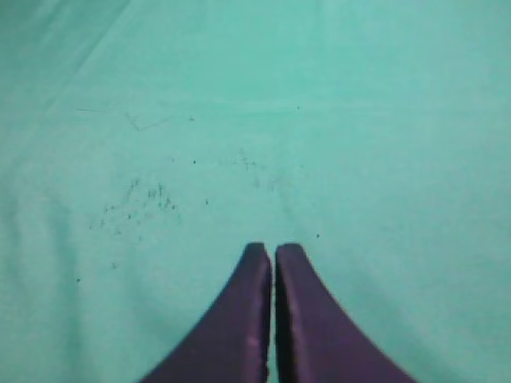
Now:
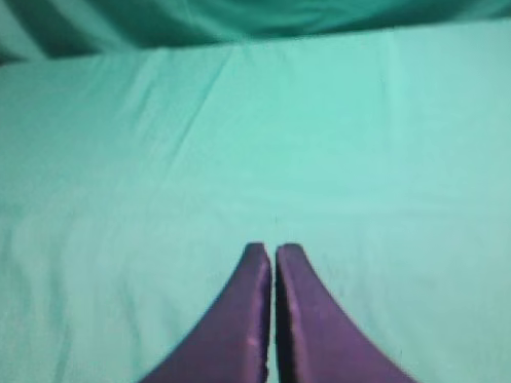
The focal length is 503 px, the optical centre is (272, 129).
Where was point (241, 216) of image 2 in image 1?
[151, 117]
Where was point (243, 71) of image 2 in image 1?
out of view
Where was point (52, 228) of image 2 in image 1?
out of view
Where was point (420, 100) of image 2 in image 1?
[352, 8]
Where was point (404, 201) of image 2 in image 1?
[329, 98]
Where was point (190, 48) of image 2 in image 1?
out of view
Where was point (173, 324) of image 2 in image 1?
[61, 222]
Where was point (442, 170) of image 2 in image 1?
[371, 70]
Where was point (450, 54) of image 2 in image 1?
out of view
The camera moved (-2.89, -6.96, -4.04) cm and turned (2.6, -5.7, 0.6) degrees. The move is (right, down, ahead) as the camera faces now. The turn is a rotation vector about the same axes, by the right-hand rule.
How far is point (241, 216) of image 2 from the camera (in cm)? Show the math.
In image 1: (151, 117)
Lens distortion: small
With the camera's turn undone = (151, 117) rotated by (-2.6, 5.7, -0.6) degrees = (203, 141)
Parallax in y = 141 - 216 = -75 px
Pixels from centre = 141 - 129 = 12 px
Depth = (focal length * move down - pixels from centre * move ahead) / parallax = (503 * (-6.96) - 12 * (-4.04)) / (-75) = (-3500.88 - (-48.48)) / (-75) = -3452.4 / (-75) = 46.0 cm
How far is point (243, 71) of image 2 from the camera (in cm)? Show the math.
In image 1: out of view, so can't triangulate
Estimated depth ~ 68.5 cm
